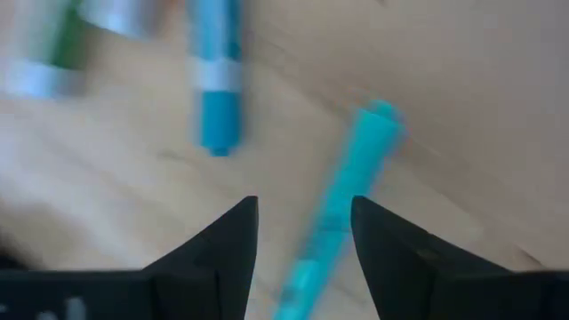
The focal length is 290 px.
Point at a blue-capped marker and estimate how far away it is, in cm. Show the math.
Pixel: (226, 74)
Endpoints: (196, 78), (240, 78)
Span in pixels = 240 - 196 = 44 px
True span ~ 1.9 cm
Depth = focal length * true span / span in pixels = 290 * 1.9 / 44 = 12.5 cm
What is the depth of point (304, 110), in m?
0.123
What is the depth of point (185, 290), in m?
0.041
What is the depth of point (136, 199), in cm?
15.0
